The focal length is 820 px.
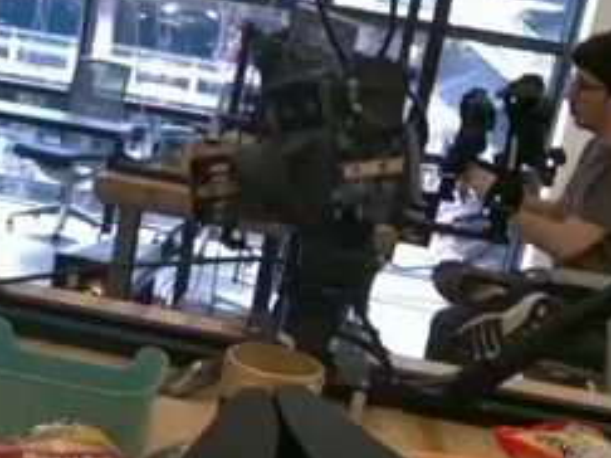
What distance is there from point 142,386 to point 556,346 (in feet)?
1.26

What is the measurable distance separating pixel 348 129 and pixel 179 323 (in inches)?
13.04

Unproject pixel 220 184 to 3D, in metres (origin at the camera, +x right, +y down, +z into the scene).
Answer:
(-0.068, -0.034, 0.637)

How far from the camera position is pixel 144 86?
421.4 centimetres

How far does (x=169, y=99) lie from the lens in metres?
4.22

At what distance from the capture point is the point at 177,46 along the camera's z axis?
4.18 m

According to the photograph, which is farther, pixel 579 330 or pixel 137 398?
pixel 579 330

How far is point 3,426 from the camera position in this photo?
0.50m

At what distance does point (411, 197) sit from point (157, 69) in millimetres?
3775

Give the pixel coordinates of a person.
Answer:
(604, 200)

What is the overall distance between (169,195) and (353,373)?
4.721 ft

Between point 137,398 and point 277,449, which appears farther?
point 137,398

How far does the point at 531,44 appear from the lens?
423.7cm

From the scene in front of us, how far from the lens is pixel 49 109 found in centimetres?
427.4

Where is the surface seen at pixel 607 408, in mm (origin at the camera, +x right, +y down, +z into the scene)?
(295, 179, 835)

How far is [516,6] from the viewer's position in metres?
4.22

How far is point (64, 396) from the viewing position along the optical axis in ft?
1.64

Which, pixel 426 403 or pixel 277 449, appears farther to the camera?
pixel 426 403
